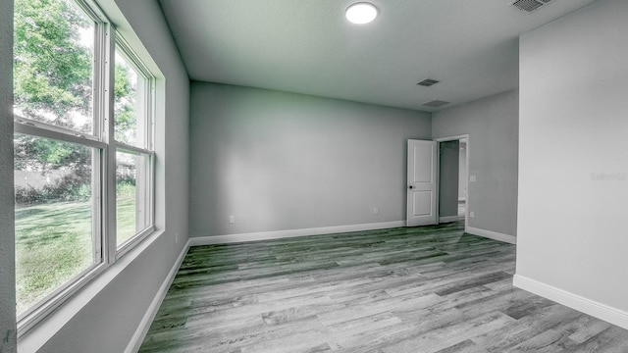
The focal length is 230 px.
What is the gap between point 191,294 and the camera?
2252mm

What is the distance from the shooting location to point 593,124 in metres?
1.94

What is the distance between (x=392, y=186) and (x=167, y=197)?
4294mm

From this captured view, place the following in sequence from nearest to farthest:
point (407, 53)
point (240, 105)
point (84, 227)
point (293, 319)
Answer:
point (84, 227), point (293, 319), point (407, 53), point (240, 105)

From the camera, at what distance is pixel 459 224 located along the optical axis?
5.38 metres

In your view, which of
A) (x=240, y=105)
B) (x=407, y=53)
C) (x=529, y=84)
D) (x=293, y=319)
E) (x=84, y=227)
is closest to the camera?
(x=84, y=227)

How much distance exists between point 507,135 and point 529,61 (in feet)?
7.03

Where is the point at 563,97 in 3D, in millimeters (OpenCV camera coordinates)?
(2278, -720, 2104)

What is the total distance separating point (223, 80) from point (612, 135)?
4460 millimetres

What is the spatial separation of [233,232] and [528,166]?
4.05 metres

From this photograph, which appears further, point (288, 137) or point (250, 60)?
point (288, 137)

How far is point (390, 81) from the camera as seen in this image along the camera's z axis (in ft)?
12.2

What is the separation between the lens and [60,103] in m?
1.01

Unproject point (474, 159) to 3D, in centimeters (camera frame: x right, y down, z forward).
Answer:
(319, -34, 459)

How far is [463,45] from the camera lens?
265 cm

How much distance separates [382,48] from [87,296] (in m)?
3.22

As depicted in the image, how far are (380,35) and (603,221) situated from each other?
8.40 ft

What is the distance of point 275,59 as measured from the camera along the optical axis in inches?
117

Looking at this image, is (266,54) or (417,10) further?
(266,54)

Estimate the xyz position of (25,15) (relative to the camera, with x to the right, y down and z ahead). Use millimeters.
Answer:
(-1038, -580, 829)

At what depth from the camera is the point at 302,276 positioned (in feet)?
8.80

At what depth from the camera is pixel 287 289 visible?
7.78 feet

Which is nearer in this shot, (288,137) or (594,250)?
(594,250)
